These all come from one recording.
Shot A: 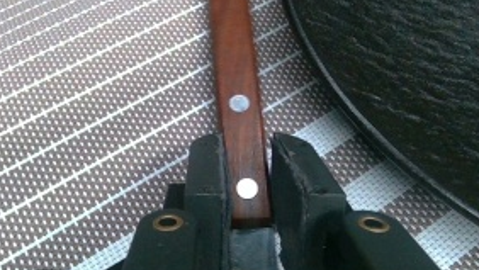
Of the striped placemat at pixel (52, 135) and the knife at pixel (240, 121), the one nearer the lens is the knife.
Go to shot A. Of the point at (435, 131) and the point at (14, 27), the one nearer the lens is the point at (435, 131).
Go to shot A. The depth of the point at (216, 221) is seven centimetres.
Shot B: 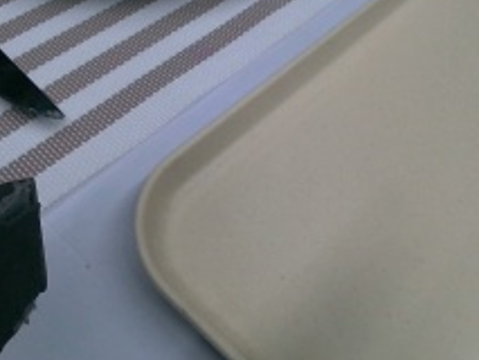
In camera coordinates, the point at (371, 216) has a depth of seventeen centimetres.
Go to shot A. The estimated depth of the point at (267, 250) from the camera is eight centimetres.
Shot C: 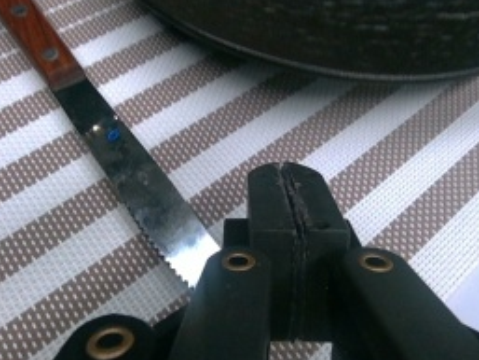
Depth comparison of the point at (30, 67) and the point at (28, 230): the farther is the point at (30, 67).
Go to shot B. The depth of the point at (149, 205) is sixteen centimetres.
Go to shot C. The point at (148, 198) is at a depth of twelve centimetres.
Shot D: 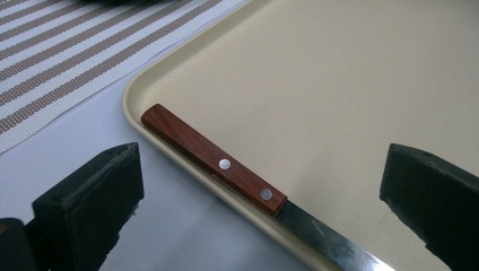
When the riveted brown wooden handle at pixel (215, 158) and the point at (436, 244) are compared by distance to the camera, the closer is the point at (436, 244).
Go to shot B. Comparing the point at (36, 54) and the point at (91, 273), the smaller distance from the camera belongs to the point at (91, 273).
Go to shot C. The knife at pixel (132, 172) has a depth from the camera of thirteen centimetres.
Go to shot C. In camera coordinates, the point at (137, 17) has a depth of sixteen centimetres.
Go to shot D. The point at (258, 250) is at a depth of twelve centimetres.
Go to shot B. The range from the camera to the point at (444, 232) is seventeen centimetres.
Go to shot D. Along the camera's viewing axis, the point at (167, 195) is fourteen centimetres out.
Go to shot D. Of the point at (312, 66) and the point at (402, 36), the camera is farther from the point at (402, 36).
